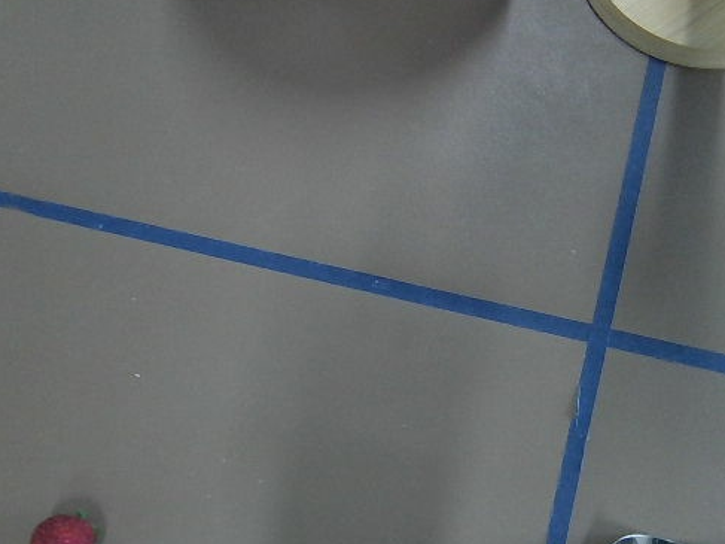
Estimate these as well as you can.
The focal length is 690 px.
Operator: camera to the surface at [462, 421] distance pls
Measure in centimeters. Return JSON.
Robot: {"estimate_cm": 35.8}
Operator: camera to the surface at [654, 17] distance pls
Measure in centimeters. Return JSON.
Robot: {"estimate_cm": 37.0}
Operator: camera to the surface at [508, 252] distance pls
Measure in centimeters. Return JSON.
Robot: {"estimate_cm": 37.0}
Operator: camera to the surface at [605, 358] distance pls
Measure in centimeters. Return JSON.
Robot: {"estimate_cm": 35.3}
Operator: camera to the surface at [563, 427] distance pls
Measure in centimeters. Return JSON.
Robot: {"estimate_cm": 35.0}
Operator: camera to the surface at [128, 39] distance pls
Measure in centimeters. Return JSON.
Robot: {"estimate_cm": 42.7}
